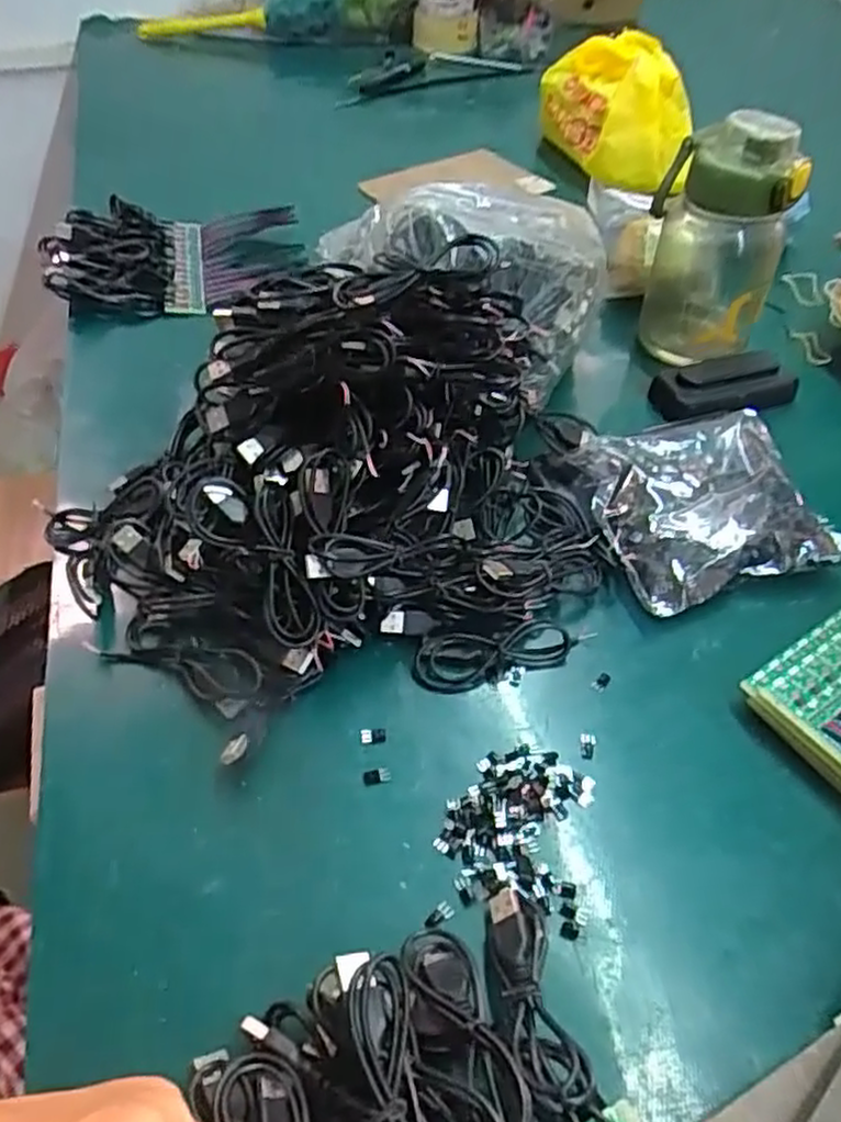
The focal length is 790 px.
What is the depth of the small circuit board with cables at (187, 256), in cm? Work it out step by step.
Edge pixels: (38, 248), (303, 264)
Actual size ≈ 23.6 cm
Size in pixels = sqrt((303 - 38)^2 + (264 - 248)^2) = 265 px
Depth = focal length * actual size / size in pixels = 790 * 23.6 / 265 = 70.4 cm
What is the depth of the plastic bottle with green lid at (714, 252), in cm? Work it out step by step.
Edge pixels: (760, 110), (668, 365)
Actual size ≈ 19.7 cm
Size in pixels = sqrt((760 - 668)^2 + (365 - 110)^2) = 271 px
Depth = focal length * actual size / size in pixels = 790 * 19.7 / 271 = 57.4 cm
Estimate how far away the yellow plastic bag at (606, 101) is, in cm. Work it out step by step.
Edge pixels: (626, 28), (626, 191)
Actual size ≈ 16.6 cm
Size in pixels = 191 - 28 = 163 px
Depth = focal length * actual size / size in pixels = 790 * 16.6 / 163 = 80.5 cm
